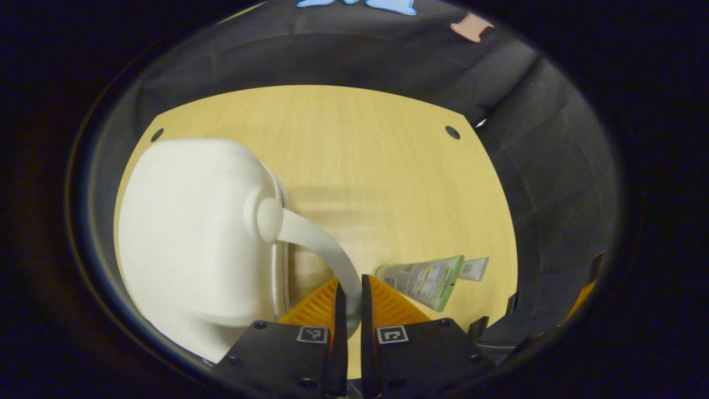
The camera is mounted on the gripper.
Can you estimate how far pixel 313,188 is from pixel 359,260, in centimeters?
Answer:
Approximately 15.1 centimeters.
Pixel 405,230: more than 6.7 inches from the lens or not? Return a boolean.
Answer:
true
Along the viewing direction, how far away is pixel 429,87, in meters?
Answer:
0.592 meters or so.
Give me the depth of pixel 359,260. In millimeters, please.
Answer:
Approximately 262 millimeters.
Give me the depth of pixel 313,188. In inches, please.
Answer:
11.4 inches from the camera.
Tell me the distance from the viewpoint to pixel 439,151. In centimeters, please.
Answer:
It's roughly 40.9 centimeters from the lens.
